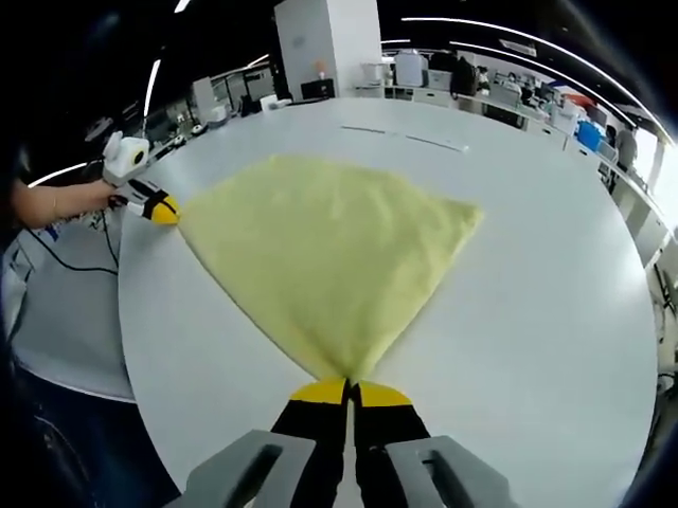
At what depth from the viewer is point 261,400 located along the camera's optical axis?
0.386 ft

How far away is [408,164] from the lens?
0.965 feet

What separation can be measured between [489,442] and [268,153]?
53.6 cm

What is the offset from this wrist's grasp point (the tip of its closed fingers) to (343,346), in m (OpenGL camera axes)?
(-0.014, 0.012, -0.004)

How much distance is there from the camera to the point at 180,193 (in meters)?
0.366

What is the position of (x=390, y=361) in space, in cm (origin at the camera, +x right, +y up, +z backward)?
(2.5, -5.2, -12.8)

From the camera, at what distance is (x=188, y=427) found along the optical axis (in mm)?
102

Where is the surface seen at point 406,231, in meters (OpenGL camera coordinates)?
(0.052, 0.040, -0.194)

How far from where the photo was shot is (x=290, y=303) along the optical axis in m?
0.160

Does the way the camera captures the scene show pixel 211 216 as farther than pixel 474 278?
Yes

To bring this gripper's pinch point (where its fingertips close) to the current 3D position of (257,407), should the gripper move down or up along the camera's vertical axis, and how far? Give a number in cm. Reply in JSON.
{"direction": "down", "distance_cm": 2.7}

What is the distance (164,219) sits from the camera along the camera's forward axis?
0.838ft

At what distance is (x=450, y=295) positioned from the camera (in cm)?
15.2

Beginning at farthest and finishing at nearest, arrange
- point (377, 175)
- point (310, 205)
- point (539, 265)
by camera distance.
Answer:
1. point (377, 175)
2. point (310, 205)
3. point (539, 265)

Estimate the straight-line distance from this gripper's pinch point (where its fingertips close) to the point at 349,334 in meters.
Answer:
0.023

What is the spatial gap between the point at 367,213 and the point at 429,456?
0.676 ft

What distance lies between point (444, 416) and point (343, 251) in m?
0.143

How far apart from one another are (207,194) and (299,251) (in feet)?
0.874

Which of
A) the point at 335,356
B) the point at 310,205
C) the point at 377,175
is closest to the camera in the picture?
the point at 335,356

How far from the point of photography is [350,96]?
2.152 meters

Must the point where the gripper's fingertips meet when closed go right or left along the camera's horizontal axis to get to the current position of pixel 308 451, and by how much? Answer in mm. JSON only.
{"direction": "left", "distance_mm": 23}

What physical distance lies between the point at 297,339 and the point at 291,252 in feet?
0.271

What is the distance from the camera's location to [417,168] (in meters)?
0.283

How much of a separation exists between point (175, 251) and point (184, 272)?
0.197 ft

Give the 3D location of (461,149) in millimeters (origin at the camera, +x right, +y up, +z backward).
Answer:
(213, 239, -337)

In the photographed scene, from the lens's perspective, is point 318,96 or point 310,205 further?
point 318,96

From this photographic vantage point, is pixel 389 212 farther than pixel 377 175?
No
